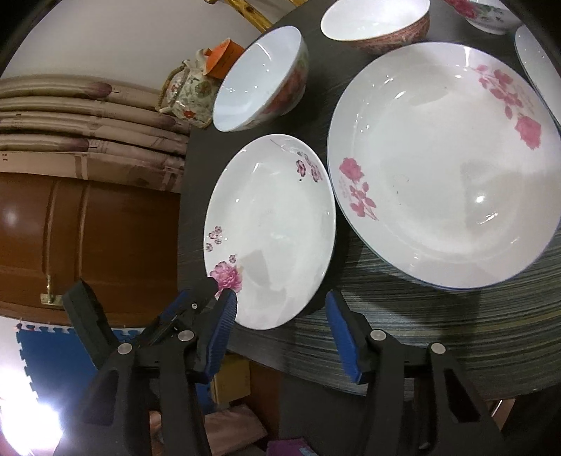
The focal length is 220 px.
the spot at (x=303, y=218) z distance from camera ... 192 millimeters
the spot at (x=318, y=411) z-depth ... 163 millimeters
closer to camera (the spot at (x=262, y=204) vs the spot at (x=252, y=408)) ... The spot at (x=262, y=204)
